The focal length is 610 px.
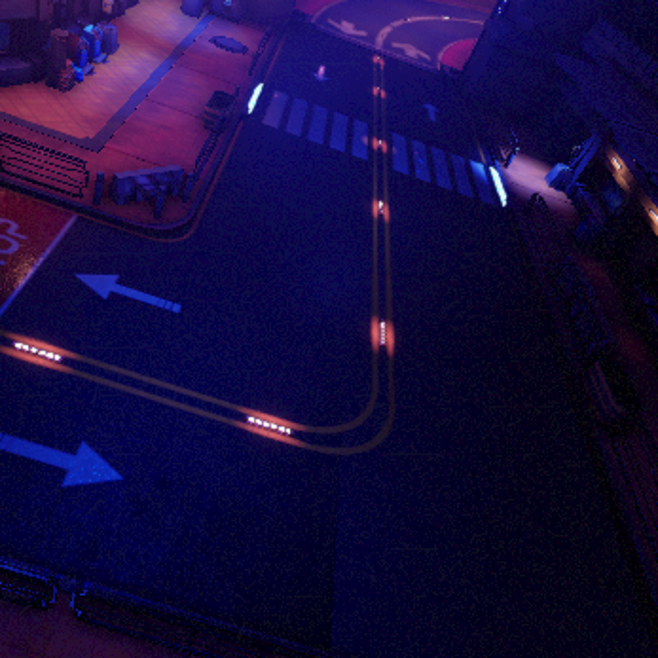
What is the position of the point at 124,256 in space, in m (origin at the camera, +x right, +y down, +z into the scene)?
(-5.93, -2.04, 16.76)

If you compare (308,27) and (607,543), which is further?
(308,27)

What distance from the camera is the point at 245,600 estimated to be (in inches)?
429

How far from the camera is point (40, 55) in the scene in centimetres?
2198

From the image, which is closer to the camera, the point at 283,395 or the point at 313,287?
the point at 283,395

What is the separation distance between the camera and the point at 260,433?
13.9 metres

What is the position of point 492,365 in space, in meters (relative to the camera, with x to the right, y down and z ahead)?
(4.85, 1.14, 19.48)

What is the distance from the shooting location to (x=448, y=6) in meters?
65.1

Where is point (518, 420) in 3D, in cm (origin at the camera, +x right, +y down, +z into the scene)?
(519, 260, 1792)

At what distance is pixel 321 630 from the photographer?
11071mm

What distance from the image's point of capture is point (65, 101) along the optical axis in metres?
21.8

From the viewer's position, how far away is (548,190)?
32622 mm

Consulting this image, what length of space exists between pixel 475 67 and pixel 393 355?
29902 millimetres

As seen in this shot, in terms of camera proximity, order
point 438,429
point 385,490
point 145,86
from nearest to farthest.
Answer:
point 385,490, point 438,429, point 145,86

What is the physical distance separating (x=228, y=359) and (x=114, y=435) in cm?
384

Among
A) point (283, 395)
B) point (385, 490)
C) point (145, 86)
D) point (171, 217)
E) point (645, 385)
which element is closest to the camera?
point (385, 490)

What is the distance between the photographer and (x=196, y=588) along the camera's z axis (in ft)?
35.0

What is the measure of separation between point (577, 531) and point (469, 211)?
15.8 meters

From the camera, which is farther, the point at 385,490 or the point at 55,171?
the point at 55,171

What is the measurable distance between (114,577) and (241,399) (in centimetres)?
529

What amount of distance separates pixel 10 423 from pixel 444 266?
53.2 feet

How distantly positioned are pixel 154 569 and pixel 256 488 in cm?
287

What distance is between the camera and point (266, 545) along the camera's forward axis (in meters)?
11.9
